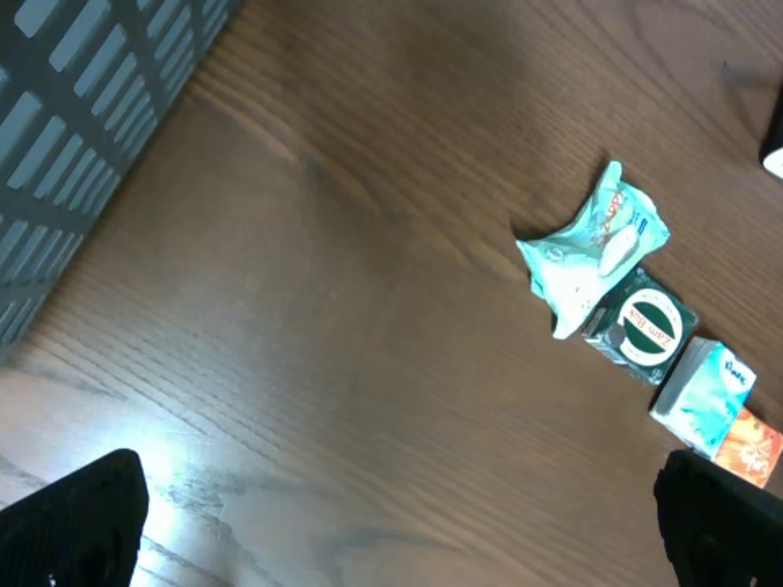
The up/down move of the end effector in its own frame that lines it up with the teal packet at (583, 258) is 2.5 inches down.
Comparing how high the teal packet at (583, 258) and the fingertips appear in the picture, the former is higher.
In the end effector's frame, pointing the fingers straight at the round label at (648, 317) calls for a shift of 7.1 inches right and 4.3 inches down.
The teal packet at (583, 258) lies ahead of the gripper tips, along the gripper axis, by 10.5 inches.
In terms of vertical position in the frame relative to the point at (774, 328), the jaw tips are further down.
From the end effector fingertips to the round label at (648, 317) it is 13.4 inches.
